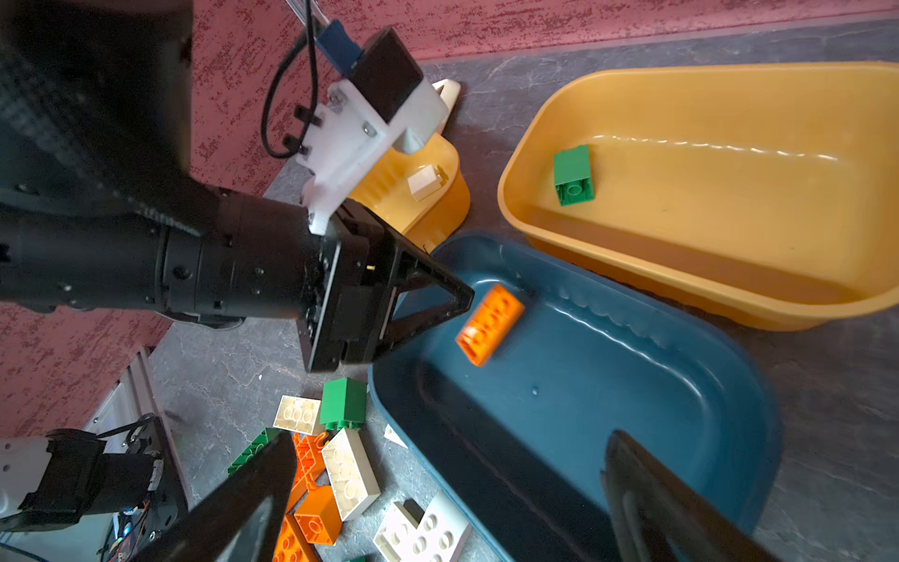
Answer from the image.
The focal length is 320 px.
Width of the white block seen at <354, 484> please. Answer in metres. Roughly is fine.

0.04 meters

